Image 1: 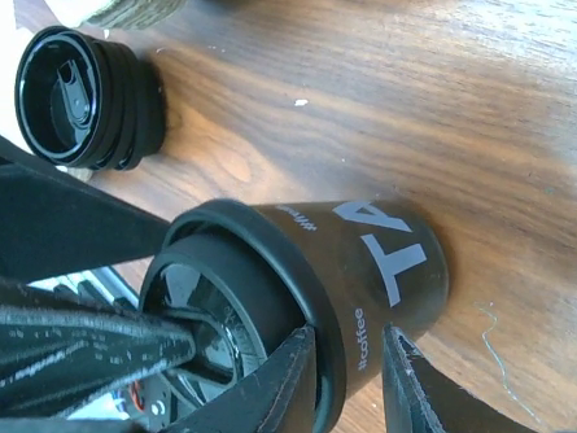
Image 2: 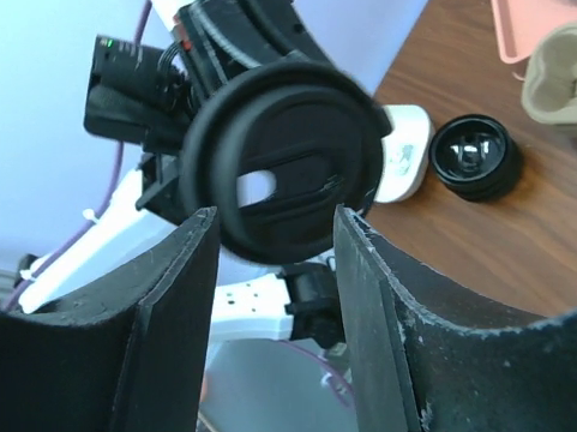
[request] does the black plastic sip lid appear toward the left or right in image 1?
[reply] left
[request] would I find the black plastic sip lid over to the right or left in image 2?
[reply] right
